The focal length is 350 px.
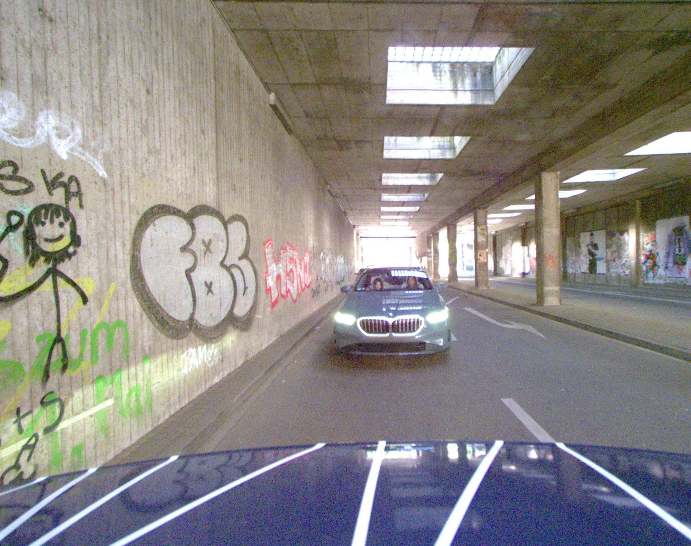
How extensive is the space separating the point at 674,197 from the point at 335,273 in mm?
15845

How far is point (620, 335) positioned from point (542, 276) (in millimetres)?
3860

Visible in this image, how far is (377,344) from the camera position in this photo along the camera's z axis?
492 cm

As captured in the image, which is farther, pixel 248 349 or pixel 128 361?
pixel 248 349

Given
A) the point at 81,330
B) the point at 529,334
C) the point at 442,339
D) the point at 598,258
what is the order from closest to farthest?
the point at 81,330 < the point at 442,339 < the point at 529,334 < the point at 598,258

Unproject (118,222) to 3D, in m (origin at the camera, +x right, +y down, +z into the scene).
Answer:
(-1.84, -0.42, 3.07)

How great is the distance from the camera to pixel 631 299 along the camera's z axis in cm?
1288

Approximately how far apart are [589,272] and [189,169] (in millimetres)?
23896

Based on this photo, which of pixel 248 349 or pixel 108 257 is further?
pixel 248 349

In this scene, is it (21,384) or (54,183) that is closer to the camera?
(21,384)

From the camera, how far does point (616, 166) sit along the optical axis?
36.2ft

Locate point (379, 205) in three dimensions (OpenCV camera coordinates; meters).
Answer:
(1.98, -3.77, 19.04)

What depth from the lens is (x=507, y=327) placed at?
27.0 feet

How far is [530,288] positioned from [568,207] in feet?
20.1

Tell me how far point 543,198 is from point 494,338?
17.1 ft

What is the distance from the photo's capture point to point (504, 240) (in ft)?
116

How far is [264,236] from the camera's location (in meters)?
6.68

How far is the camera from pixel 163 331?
362cm

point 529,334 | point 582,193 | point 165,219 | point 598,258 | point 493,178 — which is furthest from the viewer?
point 598,258

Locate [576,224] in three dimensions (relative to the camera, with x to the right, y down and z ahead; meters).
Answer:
(15.71, -3.29, 21.80)

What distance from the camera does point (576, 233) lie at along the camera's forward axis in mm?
21832

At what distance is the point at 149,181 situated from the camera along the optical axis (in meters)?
3.47

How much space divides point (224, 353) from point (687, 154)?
1433cm
